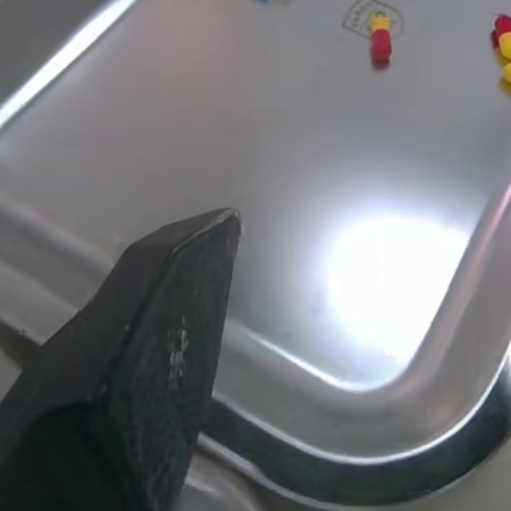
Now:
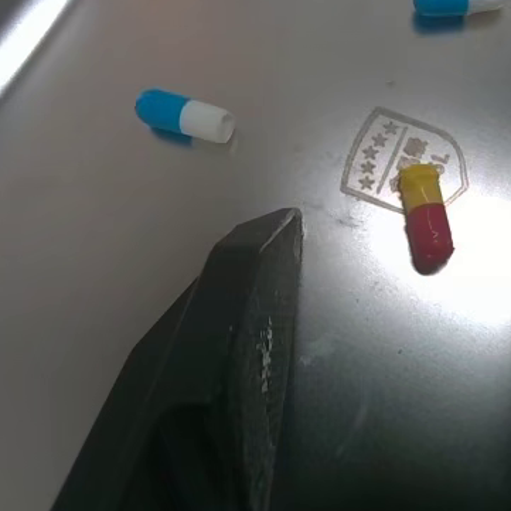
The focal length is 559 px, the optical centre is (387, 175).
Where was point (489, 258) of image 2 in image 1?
[409, 64]
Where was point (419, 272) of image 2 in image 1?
[375, 68]
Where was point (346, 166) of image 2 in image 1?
[345, 17]
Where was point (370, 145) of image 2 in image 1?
[358, 9]
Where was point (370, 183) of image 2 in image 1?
[356, 25]
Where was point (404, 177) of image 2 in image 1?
[373, 24]
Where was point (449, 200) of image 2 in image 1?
[394, 39]
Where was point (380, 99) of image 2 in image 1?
out of view
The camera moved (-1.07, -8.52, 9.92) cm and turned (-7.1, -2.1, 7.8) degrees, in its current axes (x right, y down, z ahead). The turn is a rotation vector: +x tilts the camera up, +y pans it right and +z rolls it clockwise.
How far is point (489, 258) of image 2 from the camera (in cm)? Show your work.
Match in image 1: (409, 64)
Lens distortion: small
With the camera's turn undone = (409, 64) rotated by (7.1, 2.1, -7.8) degrees = (410, -14)
Parallax in y = -14 - 258 = -272 px
Pixels from centre = -14 - 175 = -189 px
Depth = (focal length * move down - pixels from centre * move ahead) / parallax = (559 * (-8.52) - (-189) * 9.92) / (-272) = (-4762.68 - (-1874.88)) / (-272) = -2887.8 / (-272) = 10.6 cm
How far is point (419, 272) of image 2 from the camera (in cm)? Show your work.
Match in image 1: (375, 68)
Lens distortion: small
With the camera's turn undone = (375, 68) rotated by (7.1, 2.1, -7.8) degrees = (376, -4)
Parallax in y = -4 - 272 = -276 px
Pixels from centre = -4 - 175 = -179 px
Depth = (focal length * move down - pixels from centre * move ahead) / parallax = (559 * (-8.52) - (-179) * 9.92) / (-276) = (-4762.68 - (-1775.68)) / (-276) = -2987 / (-276) = 10.8 cm
